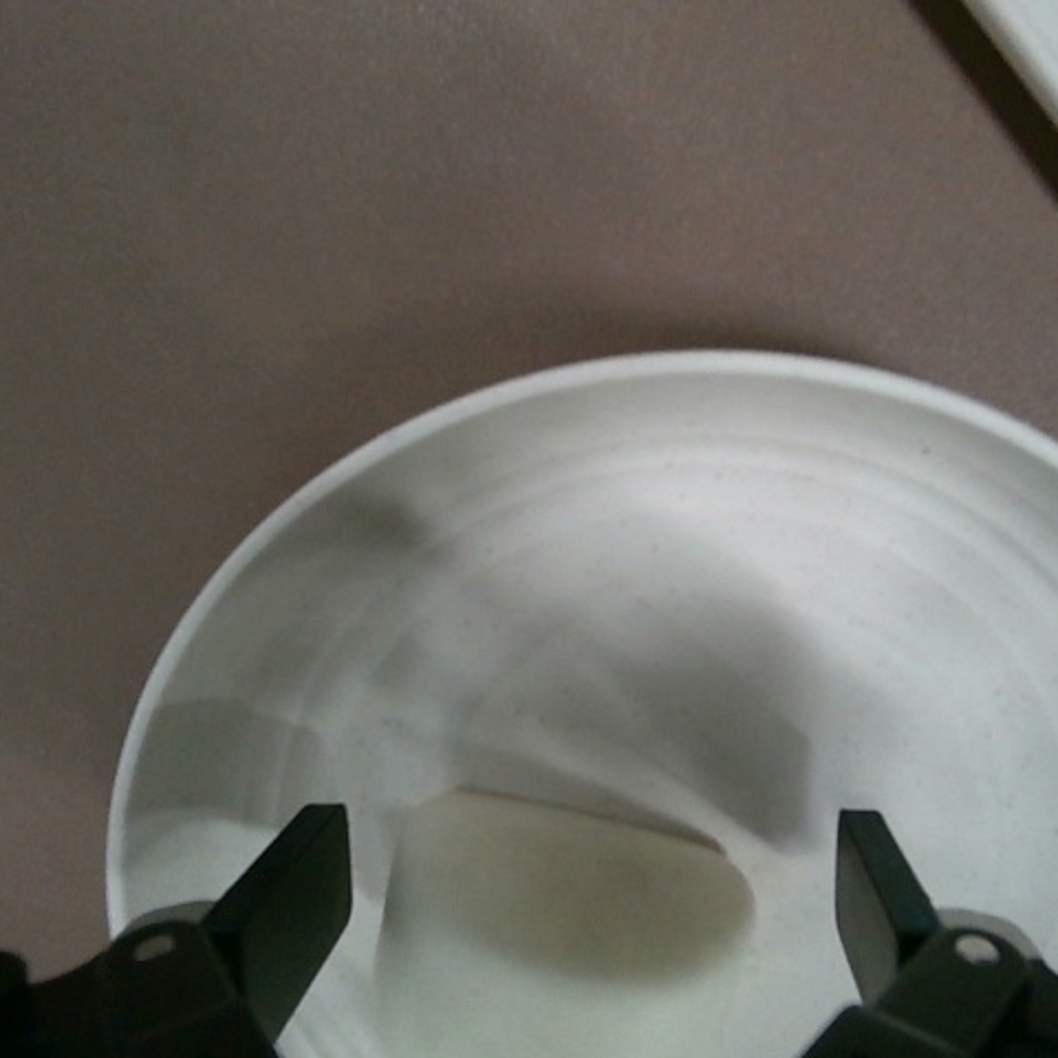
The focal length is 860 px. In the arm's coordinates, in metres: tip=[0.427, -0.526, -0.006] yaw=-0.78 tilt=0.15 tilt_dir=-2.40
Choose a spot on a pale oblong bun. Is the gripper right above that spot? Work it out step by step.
Pale oblong bun: pixel (574, 889)
Where the gripper would land: (592, 861)
Error right in the image ≈ -0.004 m
Error up in the image ≈ -0.004 m
Image right, in the arm's axes = (cos(yaw), sin(yaw)) = (cos(-0.78), sin(-0.78)) = (0.711, -0.703)
Image up, in the arm's axes = (-sin(yaw), cos(yaw)) = (0.703, 0.711)
Move = error right × image right + error up × image up = -0.004 × (0.711, -0.703) + (-0.004) × (0.703, 0.711) = (-0.006, 0.000) m
Target = tip + move = (0.427, -0.526) + (-0.006, 0.000) = (0.421, -0.526) m
Length of the move = √((-0.006)² + 0.000²) = 0.006 m
Lined up (within 0.02 m)? 0.006 < 0.02, so yes
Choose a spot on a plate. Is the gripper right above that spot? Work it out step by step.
Plate: pixel (818, 554)
Where the gripper would land: (592, 861)
Error right in the image ≈ 0.041 m
Error up in the image ≈ 0.063 m
Image right, in the arm's axes = (cos(yaw), sin(yaw)) = (cos(-0.78), sin(-0.78)) = (0.711, -0.703)
Image up, in the arm's axes = (-sin(yaw), cos(yaw)) = (0.703, 0.711)
Move = error right × image right + error up × image up = 0.041 × (0.711, -0.703) + 0.063 × (0.703, 0.711) = (0.073, 0.016) m
Target = tip + move = (0.427, -0.526) + (0.073, 0.016) = (0.500, -0.510) m
Length of the move = √(0.073² + 0.016²) = 0.075 m
Lined up (within 0.02 m)? 0.075 ≥ 0.02, so no
